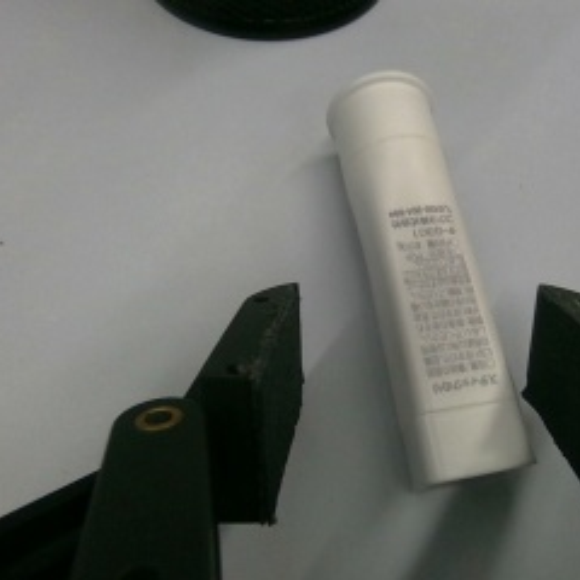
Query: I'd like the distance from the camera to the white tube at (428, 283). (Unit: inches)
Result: roughly 3.9 inches
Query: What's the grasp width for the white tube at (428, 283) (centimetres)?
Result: roughly 2.1 centimetres
